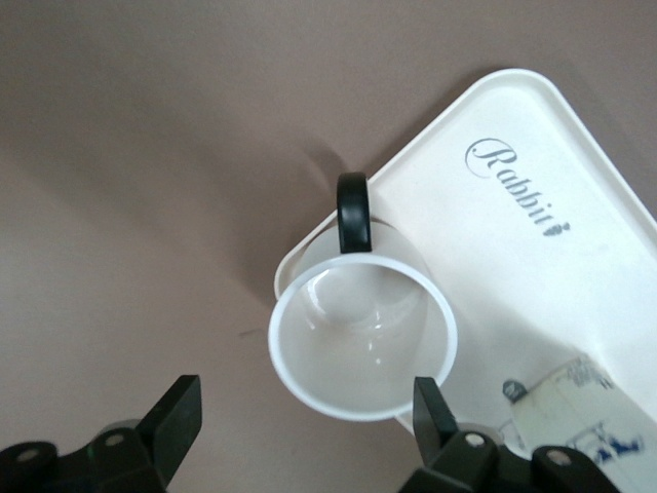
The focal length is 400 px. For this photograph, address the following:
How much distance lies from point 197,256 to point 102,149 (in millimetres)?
95

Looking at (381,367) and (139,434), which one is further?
(381,367)

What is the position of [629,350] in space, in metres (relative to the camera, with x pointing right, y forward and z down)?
(0.216, 0.286, 0.072)

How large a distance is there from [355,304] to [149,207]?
160 millimetres

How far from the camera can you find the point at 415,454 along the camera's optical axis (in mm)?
332

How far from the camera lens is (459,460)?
0.322 feet

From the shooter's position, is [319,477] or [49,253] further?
[319,477]

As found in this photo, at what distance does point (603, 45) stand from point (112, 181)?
0.320 meters

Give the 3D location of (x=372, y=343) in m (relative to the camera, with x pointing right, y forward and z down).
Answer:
(0.028, 0.279, 0.065)

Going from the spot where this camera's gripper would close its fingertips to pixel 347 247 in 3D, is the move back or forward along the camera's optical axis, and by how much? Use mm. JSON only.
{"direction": "forward", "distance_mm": 29}

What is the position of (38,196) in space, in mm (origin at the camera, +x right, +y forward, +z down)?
(-208, 279, -38)

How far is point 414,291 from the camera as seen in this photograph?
27.7 cm

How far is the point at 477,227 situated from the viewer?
265 millimetres

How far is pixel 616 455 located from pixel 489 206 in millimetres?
158

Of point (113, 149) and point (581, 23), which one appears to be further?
point (113, 149)

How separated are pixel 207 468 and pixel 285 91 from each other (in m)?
0.322

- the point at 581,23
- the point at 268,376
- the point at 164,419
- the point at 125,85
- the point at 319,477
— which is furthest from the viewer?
the point at 319,477

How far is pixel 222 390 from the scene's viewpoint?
32.3 centimetres

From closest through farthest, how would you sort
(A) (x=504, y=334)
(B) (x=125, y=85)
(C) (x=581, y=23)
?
1. (C) (x=581, y=23)
2. (B) (x=125, y=85)
3. (A) (x=504, y=334)

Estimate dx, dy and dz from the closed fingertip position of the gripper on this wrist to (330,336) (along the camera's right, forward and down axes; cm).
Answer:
(0.9, 11.2, -0.3)

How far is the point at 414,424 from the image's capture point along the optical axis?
15.0 cm

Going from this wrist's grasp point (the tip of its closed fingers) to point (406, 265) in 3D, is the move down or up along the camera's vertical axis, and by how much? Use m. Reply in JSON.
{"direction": "up", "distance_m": 0.055}

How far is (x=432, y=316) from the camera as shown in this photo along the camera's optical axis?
0.758 feet

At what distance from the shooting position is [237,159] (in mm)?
263

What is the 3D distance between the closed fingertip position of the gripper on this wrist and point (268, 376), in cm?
16.2

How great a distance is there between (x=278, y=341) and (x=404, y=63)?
0.178 meters

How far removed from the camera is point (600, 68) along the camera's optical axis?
0.234 metres
